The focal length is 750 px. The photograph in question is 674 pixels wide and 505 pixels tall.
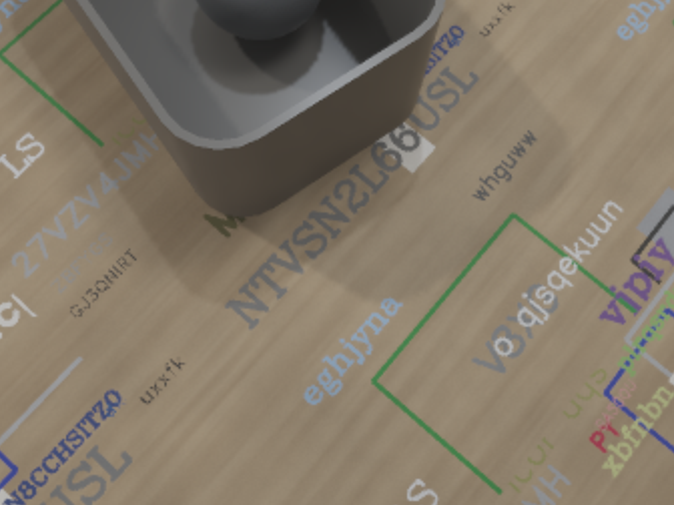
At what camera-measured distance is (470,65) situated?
0.328 meters

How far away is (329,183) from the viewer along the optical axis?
31.3 centimetres

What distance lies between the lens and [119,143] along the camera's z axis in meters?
0.316

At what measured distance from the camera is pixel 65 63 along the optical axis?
1.063 ft

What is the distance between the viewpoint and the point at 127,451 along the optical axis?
28.5cm

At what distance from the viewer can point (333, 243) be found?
30.7 cm

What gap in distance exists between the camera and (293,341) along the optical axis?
29.7cm

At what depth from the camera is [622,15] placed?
33.6 cm
